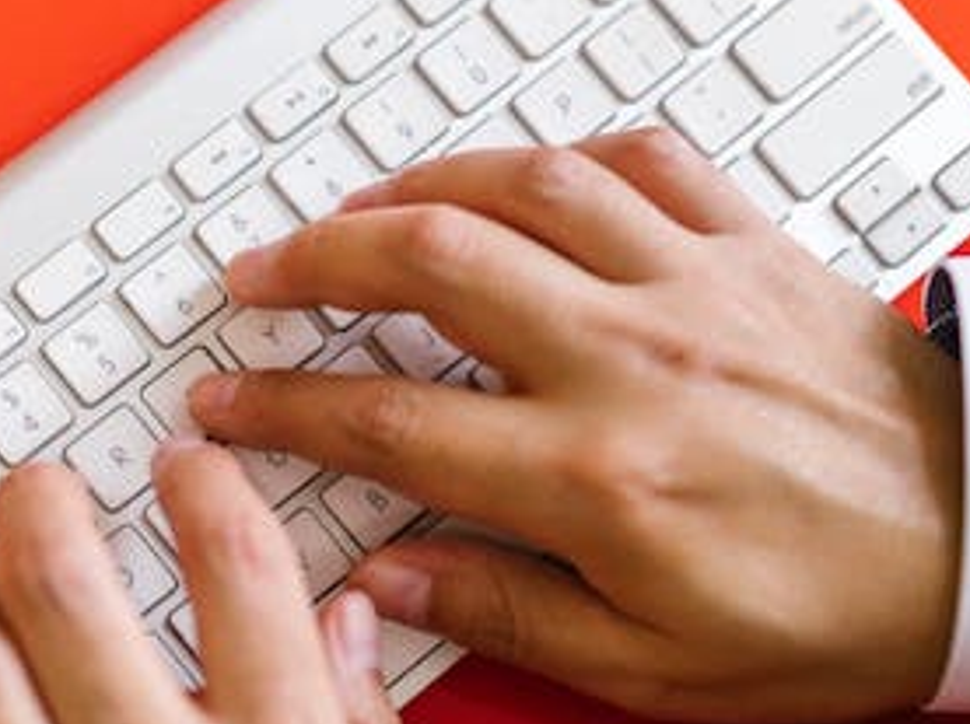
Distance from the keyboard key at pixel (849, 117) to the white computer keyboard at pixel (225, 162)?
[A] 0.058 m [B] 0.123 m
[B]
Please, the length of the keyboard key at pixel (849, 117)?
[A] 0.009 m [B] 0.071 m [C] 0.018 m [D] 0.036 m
[D]
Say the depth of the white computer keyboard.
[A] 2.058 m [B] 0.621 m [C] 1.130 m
[B]
